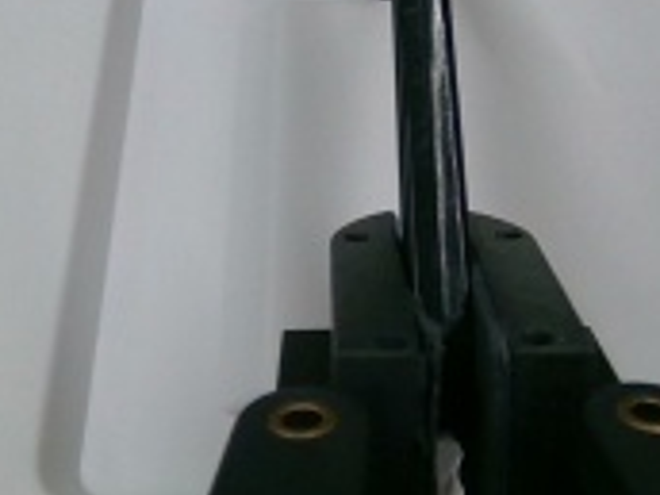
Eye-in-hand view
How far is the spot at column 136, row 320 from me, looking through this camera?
15.6 centimetres
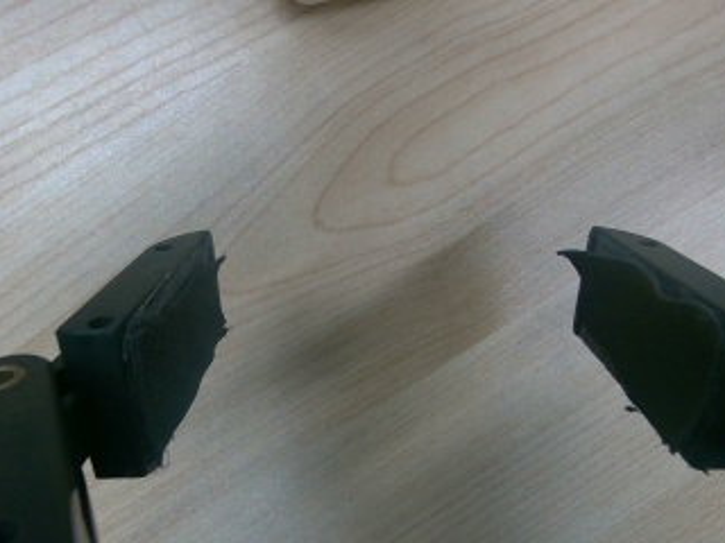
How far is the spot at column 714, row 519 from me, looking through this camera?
13.1 centimetres
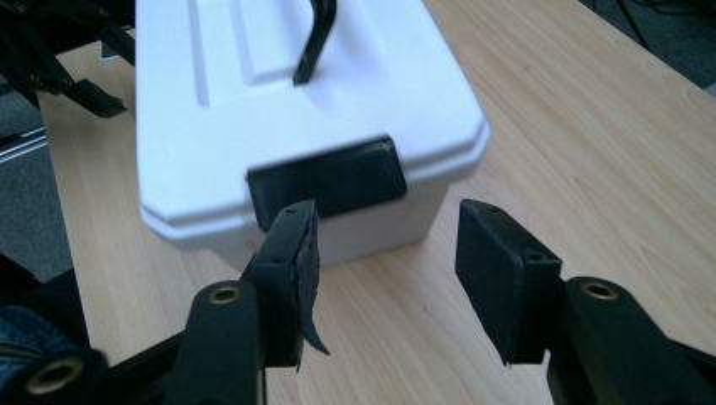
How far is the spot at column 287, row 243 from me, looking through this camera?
8.0 centimetres
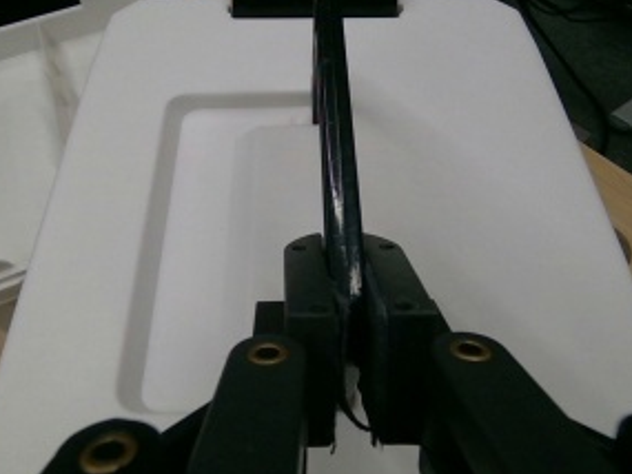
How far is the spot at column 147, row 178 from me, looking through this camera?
16.6 centimetres
